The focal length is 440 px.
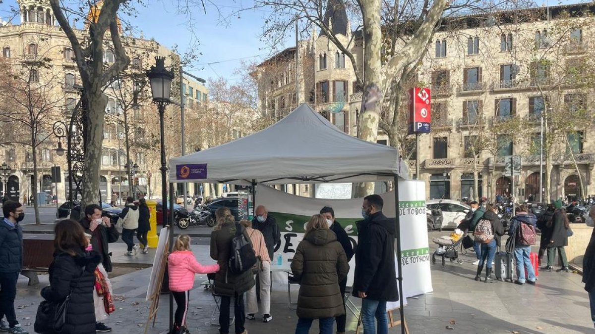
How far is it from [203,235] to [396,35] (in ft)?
38.3

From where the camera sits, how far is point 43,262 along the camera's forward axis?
8648mm

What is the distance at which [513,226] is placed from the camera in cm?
905

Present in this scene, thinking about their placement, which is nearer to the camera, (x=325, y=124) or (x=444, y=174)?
(x=325, y=124)

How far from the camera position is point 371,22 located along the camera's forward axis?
10.2 meters

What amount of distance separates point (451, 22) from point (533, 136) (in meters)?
28.6

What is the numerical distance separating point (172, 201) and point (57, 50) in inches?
1939

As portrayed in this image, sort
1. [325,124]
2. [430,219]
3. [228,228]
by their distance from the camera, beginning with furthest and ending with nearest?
[430,219] > [325,124] > [228,228]

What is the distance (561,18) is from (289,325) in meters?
26.0

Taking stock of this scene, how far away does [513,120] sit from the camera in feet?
120

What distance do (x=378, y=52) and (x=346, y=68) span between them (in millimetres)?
36207

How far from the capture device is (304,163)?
552 cm

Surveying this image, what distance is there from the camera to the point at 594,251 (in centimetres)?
495

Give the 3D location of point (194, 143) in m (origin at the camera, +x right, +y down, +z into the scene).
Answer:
(-10.98, -2.54, 46.84)

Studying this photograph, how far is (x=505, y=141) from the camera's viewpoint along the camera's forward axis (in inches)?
1591

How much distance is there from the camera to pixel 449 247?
11.2 m

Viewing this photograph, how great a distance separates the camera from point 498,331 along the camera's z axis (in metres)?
6.05

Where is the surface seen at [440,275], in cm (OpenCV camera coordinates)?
(330, 251, 1016)

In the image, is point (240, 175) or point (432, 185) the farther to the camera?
point (432, 185)

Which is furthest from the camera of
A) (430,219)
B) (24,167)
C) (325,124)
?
(24,167)

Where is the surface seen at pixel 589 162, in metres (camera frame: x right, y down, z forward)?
(27.65, -0.47, 41.53)

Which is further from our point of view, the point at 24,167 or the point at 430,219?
the point at 24,167

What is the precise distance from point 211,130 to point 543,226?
39.6m
